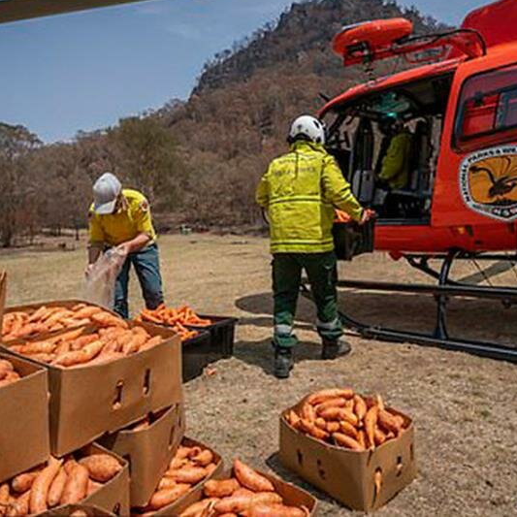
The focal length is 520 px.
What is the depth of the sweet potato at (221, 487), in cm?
228.9
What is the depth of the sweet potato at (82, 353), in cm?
240.8
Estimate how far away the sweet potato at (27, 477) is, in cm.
196.2
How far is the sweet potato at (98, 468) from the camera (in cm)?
210.0
